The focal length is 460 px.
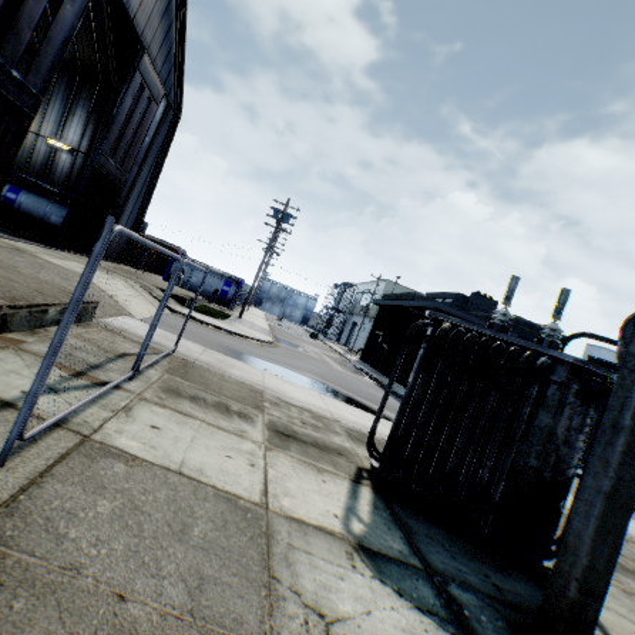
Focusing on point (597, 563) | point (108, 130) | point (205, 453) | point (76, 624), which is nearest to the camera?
point (76, 624)

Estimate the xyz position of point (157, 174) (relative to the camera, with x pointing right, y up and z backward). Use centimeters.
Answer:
(-1099, 979, -2940)

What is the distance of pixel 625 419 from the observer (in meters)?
4.67

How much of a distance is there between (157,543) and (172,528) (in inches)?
11.1

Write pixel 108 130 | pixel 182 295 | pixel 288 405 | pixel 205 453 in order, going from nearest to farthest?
1. pixel 205 453
2. pixel 288 405
3. pixel 108 130
4. pixel 182 295

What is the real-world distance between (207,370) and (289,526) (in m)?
6.26

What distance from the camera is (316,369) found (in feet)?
75.7

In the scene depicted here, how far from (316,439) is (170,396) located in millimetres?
2923

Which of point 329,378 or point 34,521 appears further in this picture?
point 329,378

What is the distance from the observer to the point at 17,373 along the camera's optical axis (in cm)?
566

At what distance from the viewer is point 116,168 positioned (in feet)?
74.6

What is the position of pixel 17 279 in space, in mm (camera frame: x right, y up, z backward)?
(-6215, 792, -8957)

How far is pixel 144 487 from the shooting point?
4.40 m

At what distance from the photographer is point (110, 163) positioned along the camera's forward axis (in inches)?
858

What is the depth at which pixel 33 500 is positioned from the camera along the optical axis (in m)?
3.49

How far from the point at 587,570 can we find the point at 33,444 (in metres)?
5.22

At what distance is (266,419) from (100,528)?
17.3 ft

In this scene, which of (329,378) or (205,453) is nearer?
(205,453)

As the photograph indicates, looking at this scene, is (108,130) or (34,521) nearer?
(34,521)

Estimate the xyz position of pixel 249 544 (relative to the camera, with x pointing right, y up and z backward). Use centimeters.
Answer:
(-63, -199, -428)

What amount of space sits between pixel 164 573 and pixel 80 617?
2.42ft

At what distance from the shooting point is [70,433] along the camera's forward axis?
188 inches

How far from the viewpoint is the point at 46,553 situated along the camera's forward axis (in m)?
3.05
